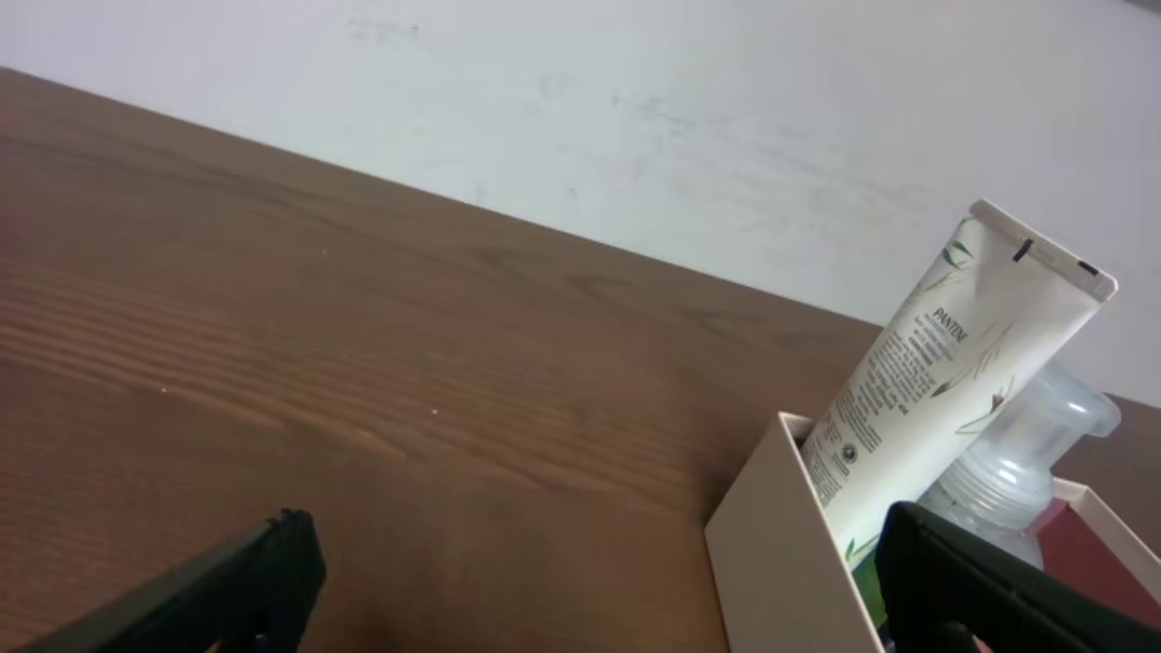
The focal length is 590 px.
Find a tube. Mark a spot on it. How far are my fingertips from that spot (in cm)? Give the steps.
Where the fingertips would meet: at (578, 536), depth ≈ 9.5 cm
Tube: at (1005, 296), depth ≈ 20.5 cm
Forward = object depth - fingertip depth = 20.5 - 9.5 = 11.0 cm
Right of the fingertips ≈ 14.9 cm
Down from the fingertips ≈ -4.5 cm
Straight-line distance = sqrt(forward^2 + right^2 + down^2) = sqrt(11.0^2 + 14.9^2 + (-4.5)^2) = 19.1 cm
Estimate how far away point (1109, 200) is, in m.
0.599
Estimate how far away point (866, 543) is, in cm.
24.7
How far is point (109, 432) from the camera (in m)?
0.274
